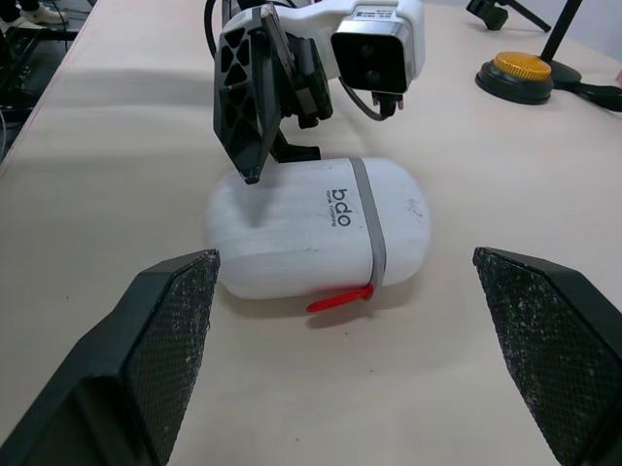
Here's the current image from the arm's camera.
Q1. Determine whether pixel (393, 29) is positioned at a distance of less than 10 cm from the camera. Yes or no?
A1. No.

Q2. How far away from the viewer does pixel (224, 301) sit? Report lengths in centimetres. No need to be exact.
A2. About 19 cm.

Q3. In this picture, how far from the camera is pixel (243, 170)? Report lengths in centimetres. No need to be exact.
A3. About 16 cm.

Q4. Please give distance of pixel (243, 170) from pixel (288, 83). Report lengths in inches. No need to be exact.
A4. About 3 in.

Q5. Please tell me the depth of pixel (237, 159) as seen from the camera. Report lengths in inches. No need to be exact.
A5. About 6 in.

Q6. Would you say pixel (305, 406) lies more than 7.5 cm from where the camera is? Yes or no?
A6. Yes.

